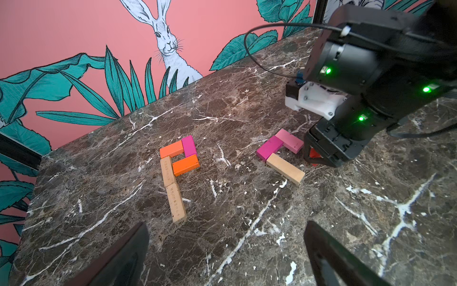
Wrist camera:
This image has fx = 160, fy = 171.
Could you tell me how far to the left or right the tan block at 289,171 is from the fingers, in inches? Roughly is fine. right 5
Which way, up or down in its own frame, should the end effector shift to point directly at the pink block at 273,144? down
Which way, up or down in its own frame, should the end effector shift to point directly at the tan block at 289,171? down
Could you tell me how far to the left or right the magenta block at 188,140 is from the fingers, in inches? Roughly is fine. left 4
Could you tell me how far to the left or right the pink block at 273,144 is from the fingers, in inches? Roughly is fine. right 4
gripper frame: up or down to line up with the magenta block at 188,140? down
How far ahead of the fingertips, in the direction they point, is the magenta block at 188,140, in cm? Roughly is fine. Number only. 31
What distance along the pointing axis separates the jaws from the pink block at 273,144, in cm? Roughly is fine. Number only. 26
